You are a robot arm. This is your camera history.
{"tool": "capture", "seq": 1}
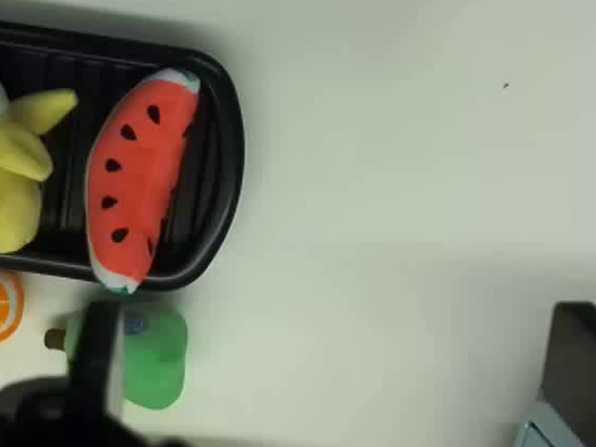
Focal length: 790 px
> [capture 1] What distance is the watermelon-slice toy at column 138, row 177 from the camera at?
around 45.7 cm
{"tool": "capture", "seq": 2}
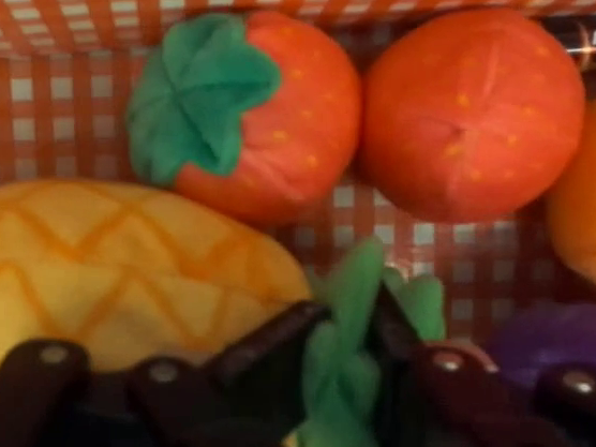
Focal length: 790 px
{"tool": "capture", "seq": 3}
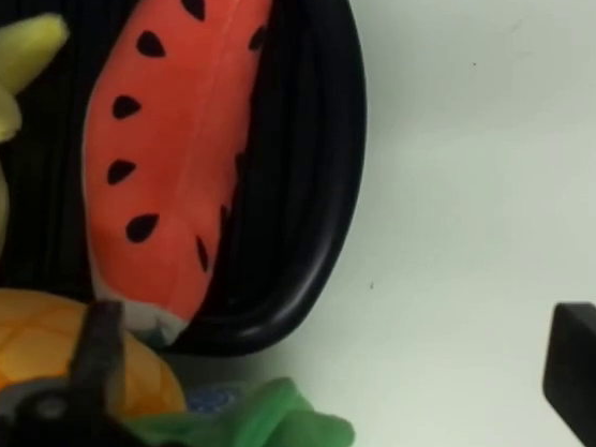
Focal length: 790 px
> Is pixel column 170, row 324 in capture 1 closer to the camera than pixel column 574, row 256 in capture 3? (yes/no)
no
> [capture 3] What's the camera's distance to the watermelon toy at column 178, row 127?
around 24.7 cm
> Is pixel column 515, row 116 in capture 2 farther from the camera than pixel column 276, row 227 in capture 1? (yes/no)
no
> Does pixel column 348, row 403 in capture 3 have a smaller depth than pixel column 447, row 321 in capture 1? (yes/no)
yes
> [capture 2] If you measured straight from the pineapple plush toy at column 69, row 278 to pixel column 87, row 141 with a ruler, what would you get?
around 8.4 cm
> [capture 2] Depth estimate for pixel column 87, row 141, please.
around 21.2 cm
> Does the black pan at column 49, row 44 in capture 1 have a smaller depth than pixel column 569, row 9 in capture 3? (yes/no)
no
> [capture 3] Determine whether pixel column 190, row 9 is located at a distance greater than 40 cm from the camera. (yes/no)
no
